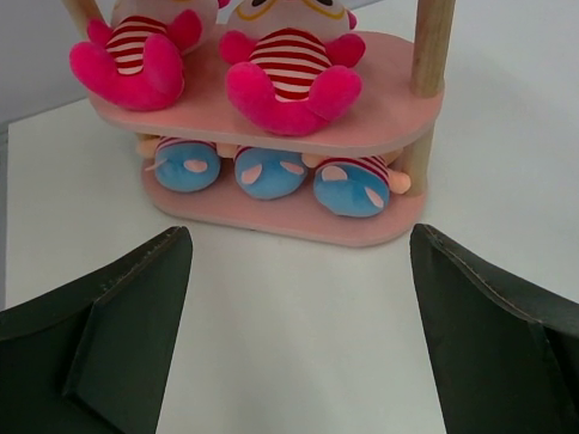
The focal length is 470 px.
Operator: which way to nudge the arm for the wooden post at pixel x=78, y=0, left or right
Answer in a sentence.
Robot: Relative to the gripper, the wooden post at pixel x=78, y=0 is on the left.
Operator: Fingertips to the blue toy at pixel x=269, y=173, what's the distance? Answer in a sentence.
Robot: The gap from the gripper tips to the blue toy at pixel x=269, y=173 is around 41.0 centimetres.
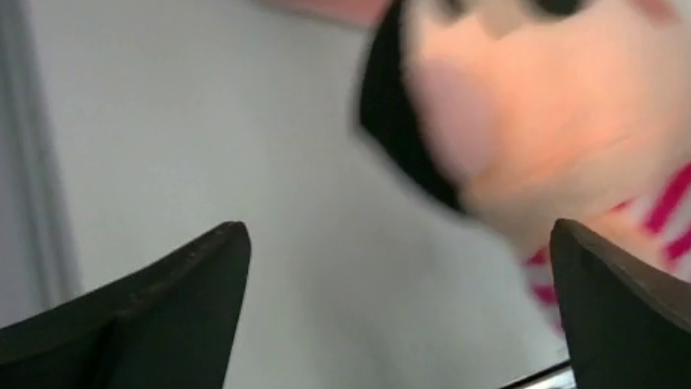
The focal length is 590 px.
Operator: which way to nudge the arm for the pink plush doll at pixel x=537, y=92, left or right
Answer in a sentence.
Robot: Relative to the gripper, the pink plush doll at pixel x=537, y=92 is on the right.
